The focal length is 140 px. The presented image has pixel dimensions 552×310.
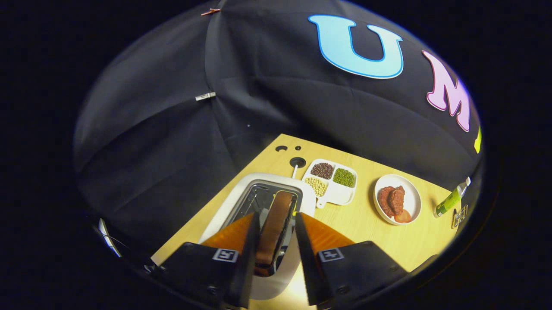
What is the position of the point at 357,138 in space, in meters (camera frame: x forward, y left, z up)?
(0.489, -0.303, 0.099)

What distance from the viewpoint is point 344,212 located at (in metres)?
0.317

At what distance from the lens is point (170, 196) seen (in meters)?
0.541

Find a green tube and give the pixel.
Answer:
(450,199)

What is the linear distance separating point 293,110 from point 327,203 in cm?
42.9

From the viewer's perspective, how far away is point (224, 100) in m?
0.600

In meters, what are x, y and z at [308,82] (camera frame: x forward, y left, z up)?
(0.433, -0.103, 0.324)

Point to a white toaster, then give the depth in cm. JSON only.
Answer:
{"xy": [241, 189], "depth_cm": 19.3}

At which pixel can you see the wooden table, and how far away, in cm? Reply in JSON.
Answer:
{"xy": [367, 224], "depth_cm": 27.9}

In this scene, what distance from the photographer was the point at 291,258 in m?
0.111

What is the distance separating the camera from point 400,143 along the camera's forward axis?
1.296 ft

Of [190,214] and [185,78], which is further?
[190,214]

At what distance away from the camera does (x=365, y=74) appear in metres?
0.307

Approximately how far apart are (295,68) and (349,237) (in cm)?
62.2

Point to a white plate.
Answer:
(412, 198)

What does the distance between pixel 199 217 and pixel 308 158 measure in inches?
16.19

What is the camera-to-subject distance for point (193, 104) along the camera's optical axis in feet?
1.698

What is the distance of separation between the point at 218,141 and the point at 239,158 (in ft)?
0.544

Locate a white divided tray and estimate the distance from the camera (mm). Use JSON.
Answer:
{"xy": [340, 195], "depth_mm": 344}

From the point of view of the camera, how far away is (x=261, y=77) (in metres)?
0.494

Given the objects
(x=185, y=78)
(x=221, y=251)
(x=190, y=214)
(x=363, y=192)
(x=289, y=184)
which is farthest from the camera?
(x=190, y=214)

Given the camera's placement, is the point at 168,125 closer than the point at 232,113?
Yes
